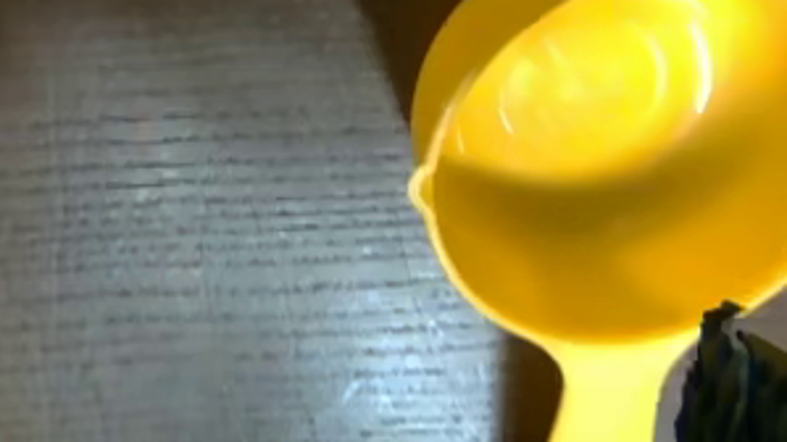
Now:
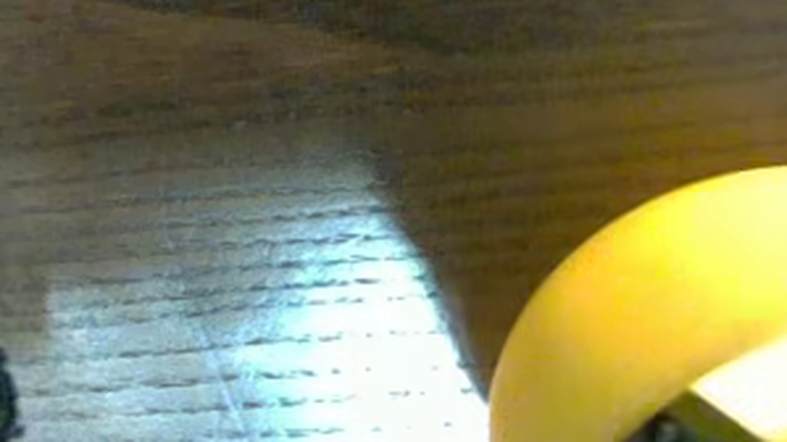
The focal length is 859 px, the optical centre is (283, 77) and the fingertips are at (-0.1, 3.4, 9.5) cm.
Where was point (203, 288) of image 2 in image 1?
[207, 42]
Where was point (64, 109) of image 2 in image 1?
out of view
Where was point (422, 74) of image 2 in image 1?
out of view
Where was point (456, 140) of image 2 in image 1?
out of view
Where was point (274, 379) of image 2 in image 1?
[257, 117]
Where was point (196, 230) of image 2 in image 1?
out of view
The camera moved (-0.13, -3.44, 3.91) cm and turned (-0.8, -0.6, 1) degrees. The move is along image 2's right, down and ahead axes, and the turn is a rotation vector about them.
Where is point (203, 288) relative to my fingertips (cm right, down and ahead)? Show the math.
Match in image 1: (207, 42)
Lens distortion: small
Corrected for the turn = (207, 42) rotated by (0.8, 0.6, -1) degrees = (215, 31)
Disparity in y = 31 - 288 = -257 px
Pixels from centre = 31 - 77 = -46 px
Depth = (focal length * move down - pixels from centre * move ahead) / disparity = (859 * (-3.44) - (-46) * 3.91) / (-257) = (-2954.96 - (-179.86)) / (-257) = -2775.1 / (-257) = 10.8 cm
Right of the camera = (x - centre x) * depth / focal length = (203 - 283) * 10.8 / 859 = -1.0 cm
Down from the camera = (y - centre y) * depth / focal length = (288 - 77) * 10.8 / 859 = 2.7 cm
From the fingertips = (right, down, depth) - fingertips = (-1.0, 2.7, 10.8) - (-0.1, 3.4, 9.5) = (-0.9, -0.7, 1.3) cm
Between the fingers? maybe
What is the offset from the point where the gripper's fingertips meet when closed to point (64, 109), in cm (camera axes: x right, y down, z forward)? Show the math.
Match in image 1: out of view, so can't triangulate
Estimated depth: about 10.0 cm
Right of the camera = (x - centre x) * depth / focal length = (64 - 283) * 10.0 / 859 = -2.5 cm
Down from the camera = (y - centre y) * depth / focal length = (109 - 77) * 10.0 / 859 = 0.4 cm
From the fingertips = (right, down, depth) - fingertips = (-2.5, 0.4, 10.0) - (-0.1, 3.4, 9.5) = (-2.4, -3.0, 0.5) cm
Between the fingers? no
